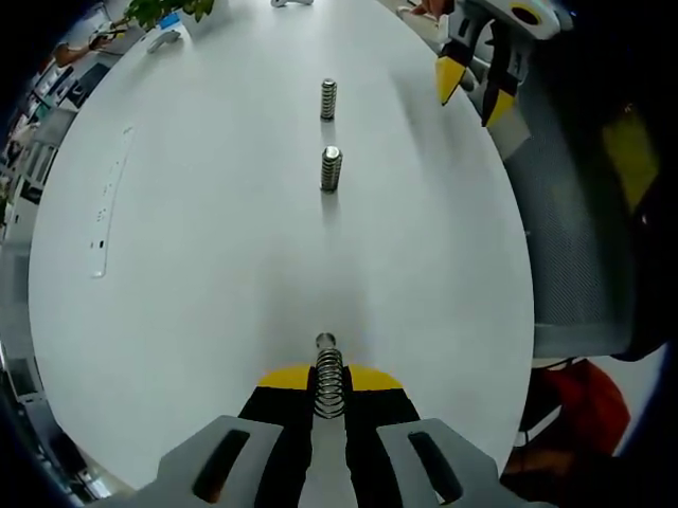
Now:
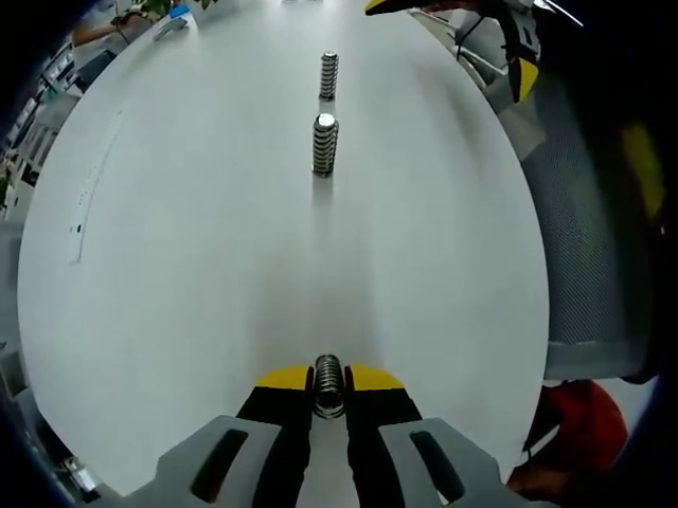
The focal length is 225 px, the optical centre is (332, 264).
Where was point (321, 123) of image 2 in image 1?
[329, 155]
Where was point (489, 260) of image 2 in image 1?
[472, 254]
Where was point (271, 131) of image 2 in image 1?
[281, 152]
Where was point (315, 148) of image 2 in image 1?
[323, 172]
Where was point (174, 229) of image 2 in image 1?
[203, 241]
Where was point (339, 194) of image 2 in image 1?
[343, 206]
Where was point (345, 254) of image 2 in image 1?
[351, 256]
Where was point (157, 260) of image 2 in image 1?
[189, 269]
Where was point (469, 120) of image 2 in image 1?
[455, 127]
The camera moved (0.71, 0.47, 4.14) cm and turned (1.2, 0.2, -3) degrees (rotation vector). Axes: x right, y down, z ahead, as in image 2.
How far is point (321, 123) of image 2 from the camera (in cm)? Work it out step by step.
Match in image 1: (329, 155)
Lens distortion: too large to triangulate
Depth by eye ≈ 11.2 cm
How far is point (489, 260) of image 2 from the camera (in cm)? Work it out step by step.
Match in image 1: (472, 254)
Lens distortion: too large to triangulate
Depth by eye ≈ 16.8 cm
